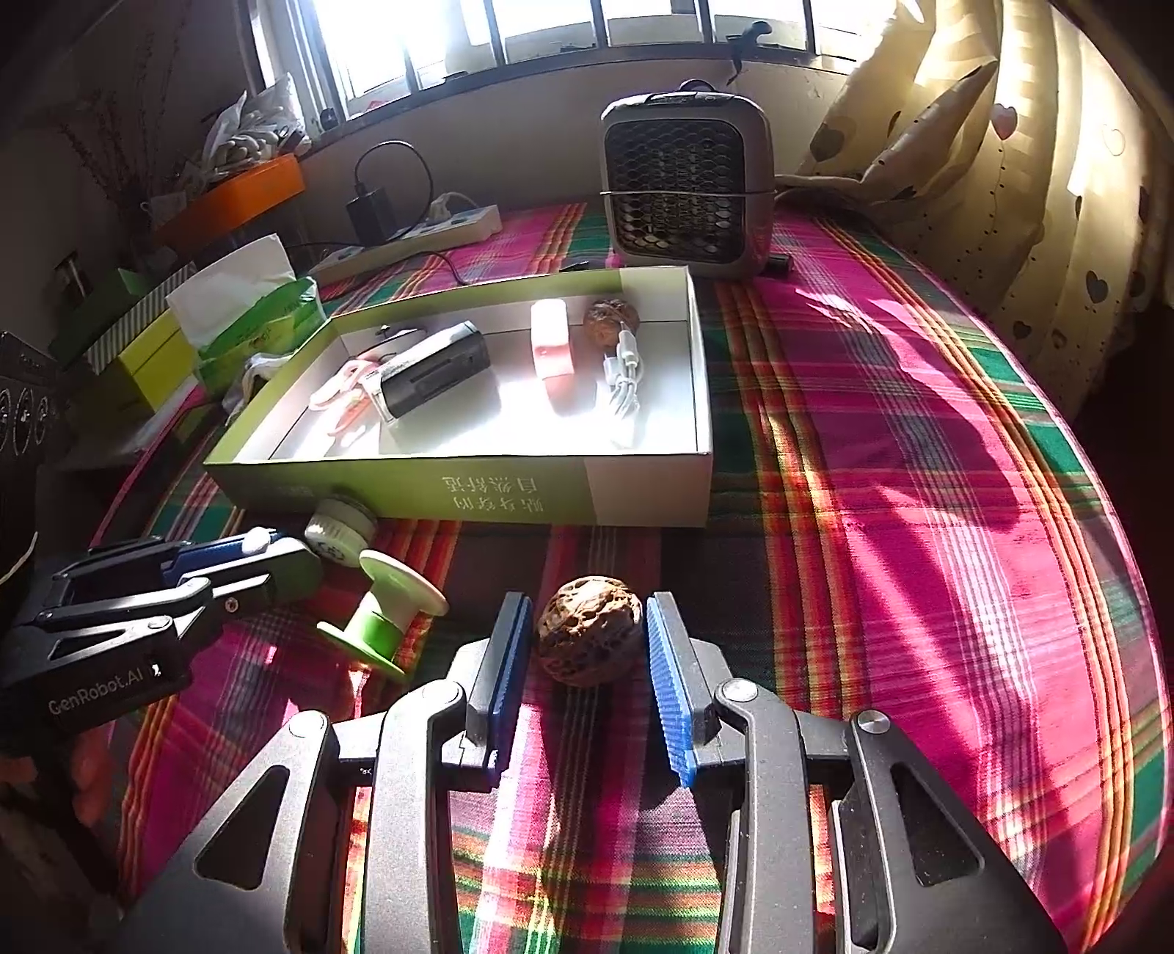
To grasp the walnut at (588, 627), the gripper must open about 3 centimeters.
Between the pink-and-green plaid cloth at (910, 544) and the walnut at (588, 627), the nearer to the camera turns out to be the walnut.
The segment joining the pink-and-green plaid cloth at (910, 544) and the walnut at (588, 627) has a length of 12 centimeters.
